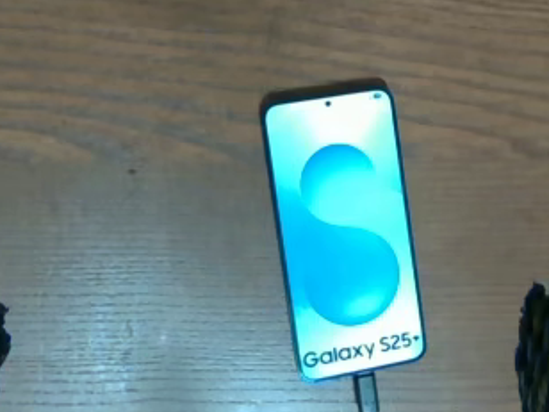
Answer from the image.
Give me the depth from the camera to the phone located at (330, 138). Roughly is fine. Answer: ~32 cm.
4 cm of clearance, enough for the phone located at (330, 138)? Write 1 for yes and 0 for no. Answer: 0
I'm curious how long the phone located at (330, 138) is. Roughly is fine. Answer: ~16 cm.
